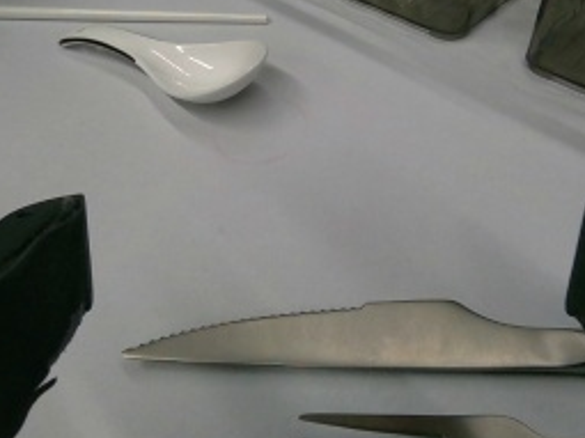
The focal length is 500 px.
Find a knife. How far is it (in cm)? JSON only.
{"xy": [427, 335], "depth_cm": 14.0}
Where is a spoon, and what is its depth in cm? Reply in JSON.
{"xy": [200, 74], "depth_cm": 21.5}
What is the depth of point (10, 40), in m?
0.28
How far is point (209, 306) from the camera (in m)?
0.16
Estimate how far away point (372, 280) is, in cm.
15.5
